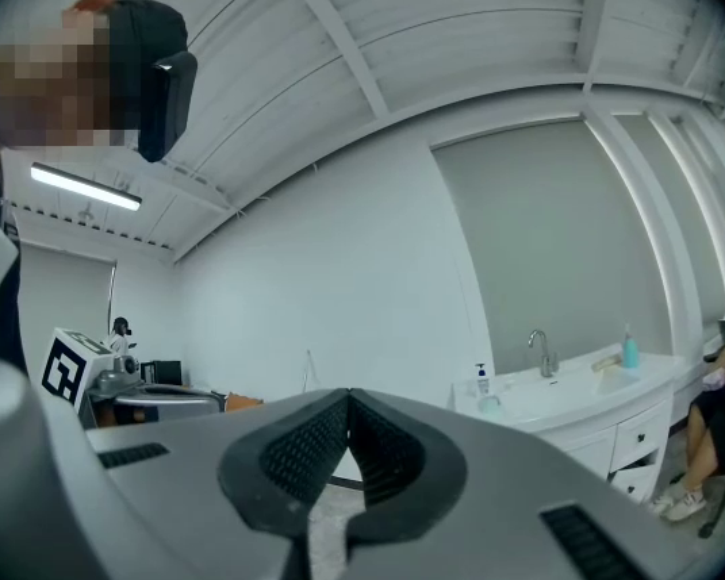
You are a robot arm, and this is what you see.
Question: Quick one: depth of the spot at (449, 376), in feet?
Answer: around 3.5 feet

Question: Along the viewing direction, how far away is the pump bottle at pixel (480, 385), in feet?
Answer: around 2.8 feet

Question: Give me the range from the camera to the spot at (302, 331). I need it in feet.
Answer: around 5.0 feet

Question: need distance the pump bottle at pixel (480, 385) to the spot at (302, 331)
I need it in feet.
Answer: around 4.1 feet

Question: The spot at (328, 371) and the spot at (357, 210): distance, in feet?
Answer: around 4.0 feet

